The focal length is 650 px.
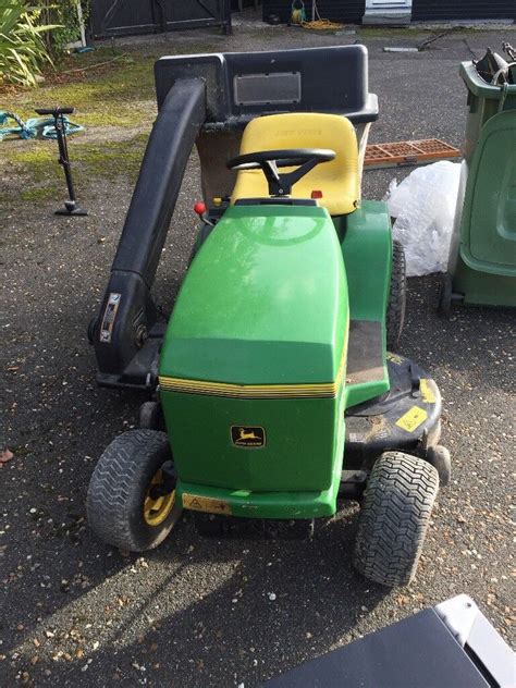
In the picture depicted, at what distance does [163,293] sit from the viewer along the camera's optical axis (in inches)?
155

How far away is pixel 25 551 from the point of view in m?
2.41

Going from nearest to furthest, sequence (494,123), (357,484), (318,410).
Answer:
(318,410) → (357,484) → (494,123)

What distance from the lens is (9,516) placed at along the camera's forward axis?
2561 millimetres

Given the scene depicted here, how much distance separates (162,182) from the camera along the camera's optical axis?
122 inches

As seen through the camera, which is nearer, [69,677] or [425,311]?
[69,677]

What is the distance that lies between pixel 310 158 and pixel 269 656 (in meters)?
1.74

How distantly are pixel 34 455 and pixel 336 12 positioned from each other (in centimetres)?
1339

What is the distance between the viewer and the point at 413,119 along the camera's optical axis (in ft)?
23.7

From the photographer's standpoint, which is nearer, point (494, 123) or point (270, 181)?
point (270, 181)

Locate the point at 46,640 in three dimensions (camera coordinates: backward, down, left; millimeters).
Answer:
(-2105, 959, 685)

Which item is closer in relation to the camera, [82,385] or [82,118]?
[82,385]

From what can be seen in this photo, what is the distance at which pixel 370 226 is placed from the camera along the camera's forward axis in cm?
295

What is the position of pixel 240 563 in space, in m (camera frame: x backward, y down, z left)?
(-2.33, 0.79, 0.06)

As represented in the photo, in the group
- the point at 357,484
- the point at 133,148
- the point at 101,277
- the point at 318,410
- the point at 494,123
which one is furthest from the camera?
the point at 133,148

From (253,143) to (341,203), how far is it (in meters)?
0.57

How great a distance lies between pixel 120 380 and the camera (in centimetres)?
281

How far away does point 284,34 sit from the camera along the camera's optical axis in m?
12.7

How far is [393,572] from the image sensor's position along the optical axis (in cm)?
207

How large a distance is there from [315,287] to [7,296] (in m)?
2.78

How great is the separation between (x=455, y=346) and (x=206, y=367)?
81.6 inches

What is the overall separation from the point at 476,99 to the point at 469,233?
710 mm

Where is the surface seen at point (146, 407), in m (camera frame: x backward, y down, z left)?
(-2.61, 0.26, 0.45)
